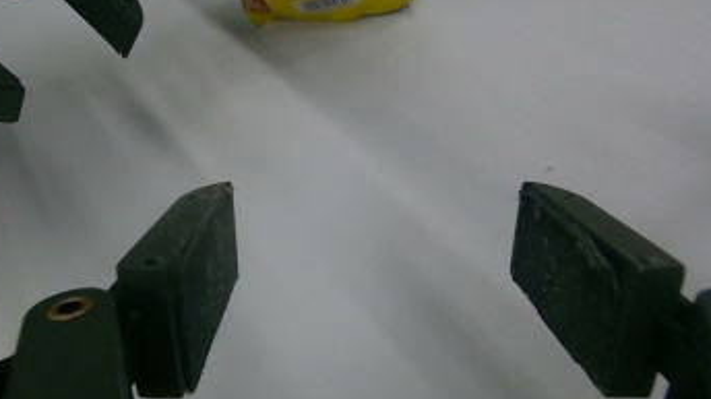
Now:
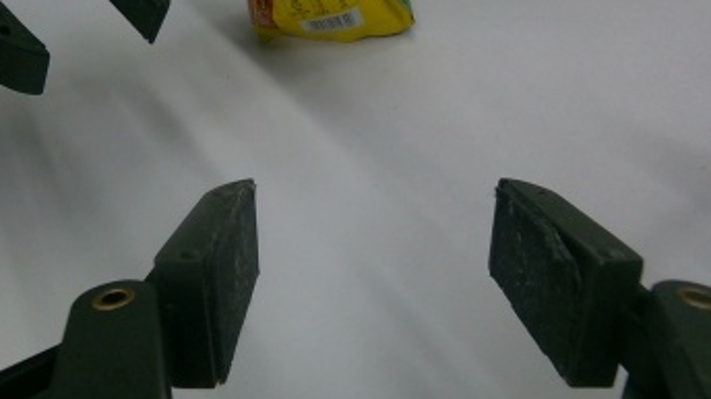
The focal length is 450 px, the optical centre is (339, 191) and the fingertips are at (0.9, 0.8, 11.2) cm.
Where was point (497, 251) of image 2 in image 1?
[520, 255]
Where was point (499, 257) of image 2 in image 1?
[522, 262]
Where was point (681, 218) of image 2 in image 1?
out of view
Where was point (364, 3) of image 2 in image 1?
out of view
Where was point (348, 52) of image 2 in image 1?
[345, 33]
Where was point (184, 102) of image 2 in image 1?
[167, 99]
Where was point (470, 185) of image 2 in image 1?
[481, 167]
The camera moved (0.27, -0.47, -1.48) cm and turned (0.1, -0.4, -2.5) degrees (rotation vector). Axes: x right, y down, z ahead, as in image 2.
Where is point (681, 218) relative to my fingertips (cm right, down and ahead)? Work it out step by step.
In image 1: out of view, so can't triangulate
Estimated depth ≈ 16.4 cm
Right of the camera = (x − centre x) × depth ÷ focal length = (681 − 339) × 16.4 ÷ 450 = 12.5 cm
Down from the camera = (y − centre y) × depth ÷ focal length = (218 − 191) × 16.4 ÷ 450 = 1.0 cm
Offset = (right, down, depth) − fingertips = (12.5, 1.0, 16.4) − (0.9, 0.8, 11.2) = (11.6, 0.2, 5.2) cm
If I closed now, would that point be between the fingertips? no
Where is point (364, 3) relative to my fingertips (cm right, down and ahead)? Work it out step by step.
In image 1: out of view, so can't triangulate
Estimated depth ≈ 23.4 cm
Right of the camera = (x − centre x) × depth ÷ focal length = (364 − 339) × 23.4 ÷ 450 = 1.3 cm
Down from the camera = (y − centre y) × depth ÷ focal length = (3 − 191) × 23.4 ÷ 450 = -9.8 cm
Offset = (right, down, depth) − fingertips = (1.3, -9.8, 23.4) − (0.9, 0.8, 11.2) = (0.4, -10.6, 12.2) cm
If I closed now, would that point be between the fingertips? no
